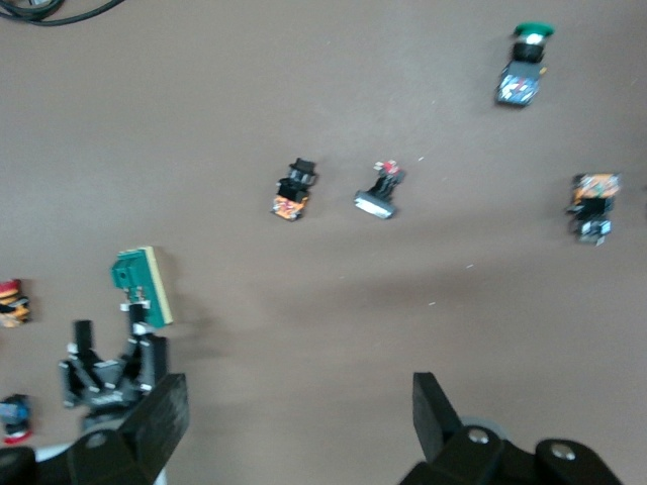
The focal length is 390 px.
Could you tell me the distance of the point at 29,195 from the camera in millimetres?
597

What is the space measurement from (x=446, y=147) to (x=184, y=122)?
1.115 feet

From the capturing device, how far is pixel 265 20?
18.60 inches

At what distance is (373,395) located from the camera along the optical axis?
545 millimetres

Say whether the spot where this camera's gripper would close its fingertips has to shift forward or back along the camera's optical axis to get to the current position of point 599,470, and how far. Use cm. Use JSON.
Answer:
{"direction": "back", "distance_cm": 7.4}

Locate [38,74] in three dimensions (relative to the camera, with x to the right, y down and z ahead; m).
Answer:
(-0.408, -0.242, 0.551)

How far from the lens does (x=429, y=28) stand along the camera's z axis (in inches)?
17.18

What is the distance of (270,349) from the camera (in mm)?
564

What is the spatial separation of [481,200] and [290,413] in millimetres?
403

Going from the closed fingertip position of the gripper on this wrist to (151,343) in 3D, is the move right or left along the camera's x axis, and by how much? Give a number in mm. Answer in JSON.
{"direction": "left", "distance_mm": 183}

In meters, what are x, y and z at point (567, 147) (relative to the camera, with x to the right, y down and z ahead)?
(0.269, -0.108, 0.431)

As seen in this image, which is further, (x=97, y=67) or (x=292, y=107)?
(x=97, y=67)

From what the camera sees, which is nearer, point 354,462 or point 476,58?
point 476,58

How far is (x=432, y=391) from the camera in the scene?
0.427 ft

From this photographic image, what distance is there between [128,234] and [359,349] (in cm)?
37.3

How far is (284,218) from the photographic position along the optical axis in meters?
0.493

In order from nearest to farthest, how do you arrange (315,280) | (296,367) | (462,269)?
(462,269) → (315,280) → (296,367)

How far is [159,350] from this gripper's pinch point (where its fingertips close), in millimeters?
327

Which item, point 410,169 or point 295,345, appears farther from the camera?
point 295,345

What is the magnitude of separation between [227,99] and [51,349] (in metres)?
0.521

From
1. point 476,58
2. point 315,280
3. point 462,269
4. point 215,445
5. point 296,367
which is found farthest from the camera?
point 215,445

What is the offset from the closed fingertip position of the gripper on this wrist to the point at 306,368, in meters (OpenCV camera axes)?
(-0.017, 0.118, 0.394)

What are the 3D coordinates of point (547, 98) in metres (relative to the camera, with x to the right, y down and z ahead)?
(0.243, -0.160, 0.426)

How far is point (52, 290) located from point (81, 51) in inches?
14.55

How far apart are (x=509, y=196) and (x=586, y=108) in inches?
4.72

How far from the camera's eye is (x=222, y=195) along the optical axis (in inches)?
20.86

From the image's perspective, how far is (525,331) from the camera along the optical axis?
482 millimetres
